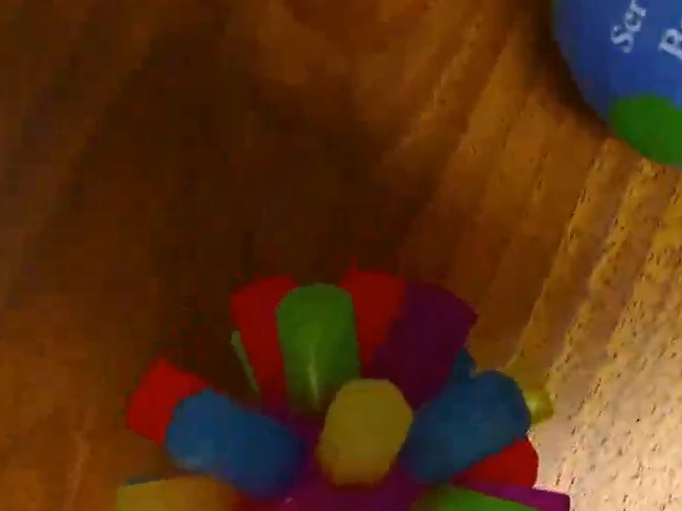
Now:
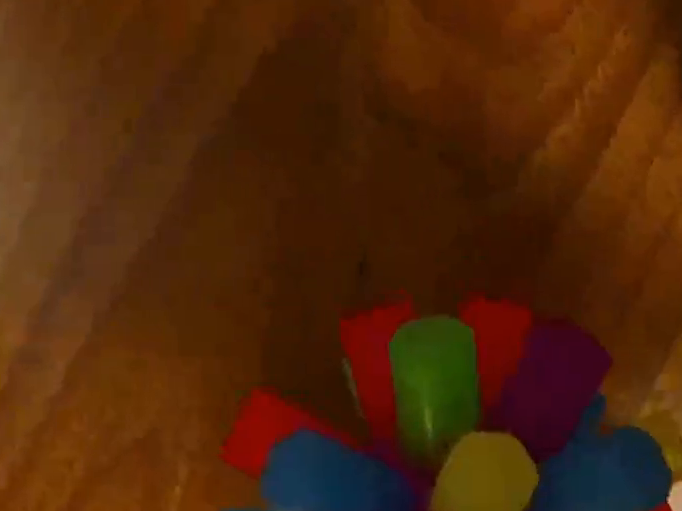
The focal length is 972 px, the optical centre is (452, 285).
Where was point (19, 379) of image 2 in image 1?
out of view
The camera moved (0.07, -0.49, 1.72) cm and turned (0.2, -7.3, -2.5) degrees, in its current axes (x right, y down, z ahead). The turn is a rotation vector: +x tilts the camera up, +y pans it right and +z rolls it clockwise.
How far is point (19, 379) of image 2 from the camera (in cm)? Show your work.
Same point in image 1: out of view, so can't triangulate
Depth ~ 19.1 cm
